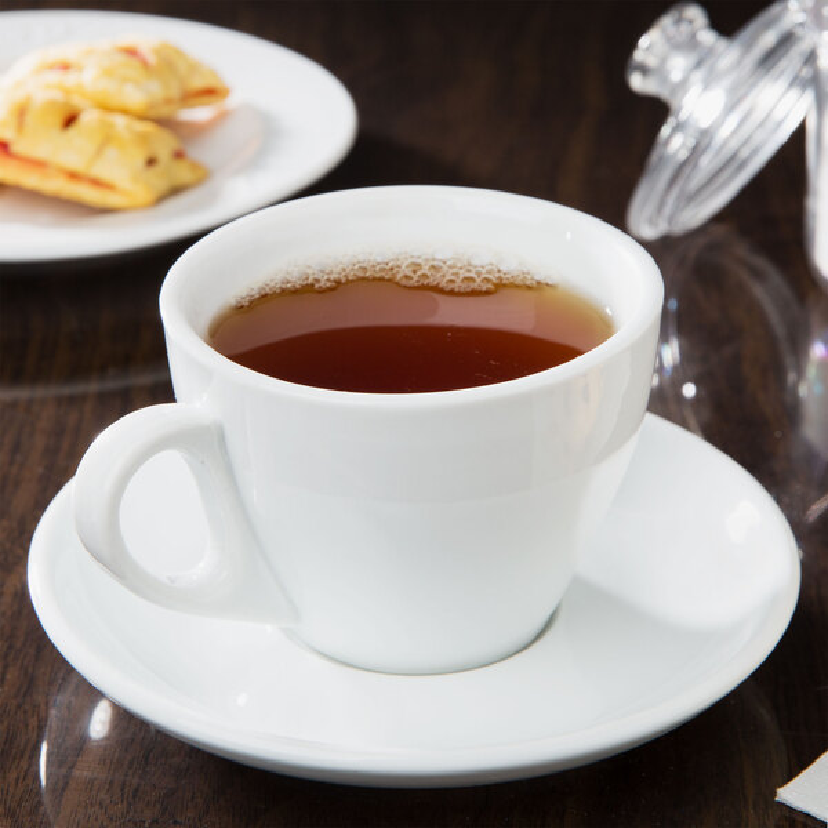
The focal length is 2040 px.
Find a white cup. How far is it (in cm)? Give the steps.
Position in the image: (388, 464)
Edges: (98, 559), (657, 331)
Apparent size = √((657 − 98)² + (559 − 331)²) = 604 px
Physical size ≈ 10.7 cm
Depth = focal length × physical size / apparent size = 2040 × 10.7 / 604 = 36.1 cm
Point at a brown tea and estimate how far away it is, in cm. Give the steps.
Position in the image: (409, 327)
Edges: (210, 333), (610, 324)
Apparent size = √((610 − 210)² + (333 − 324)²) = 400 px
Physical size ≈ 7.8 cm
Depth = focal length × physical size / apparent size = 2040 × 7.8 / 400 = 39.8 cm
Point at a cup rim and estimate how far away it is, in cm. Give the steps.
Position in the image: (428, 396)
Edges: (159, 305), (660, 305)
Apparent size = 660 − 159 = 501 px
Physical size ≈ 8.7 cm
Depth = focal length × physical size / apparent size = 2040 × 8.7 / 501 = 35.4 cm
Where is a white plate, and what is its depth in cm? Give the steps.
Position in the image: (465, 725)
Edges: (84, 675), (791, 609)
Apparent size = √((791 − 84)² + (675 − 609)²) = 710 px
Physical size ≈ 12.9 cm
Depth = focal length × physical size / apparent size = 2040 × 12.9 / 710 = 37.1 cm
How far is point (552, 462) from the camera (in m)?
0.354
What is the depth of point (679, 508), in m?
0.410
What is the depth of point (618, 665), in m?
0.370
